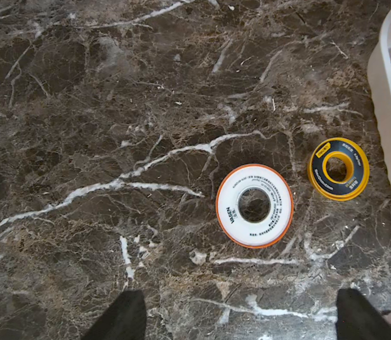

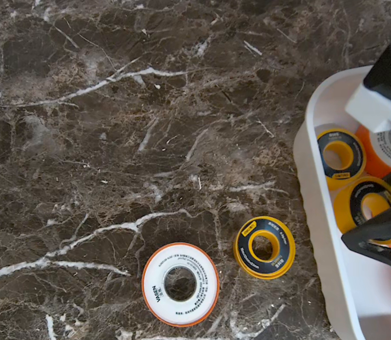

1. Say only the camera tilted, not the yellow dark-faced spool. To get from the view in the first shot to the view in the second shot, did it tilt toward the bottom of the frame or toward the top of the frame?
toward the top of the frame
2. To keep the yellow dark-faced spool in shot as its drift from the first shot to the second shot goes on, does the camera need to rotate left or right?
left
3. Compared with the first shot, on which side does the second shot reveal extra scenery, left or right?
right
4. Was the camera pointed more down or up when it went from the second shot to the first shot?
down
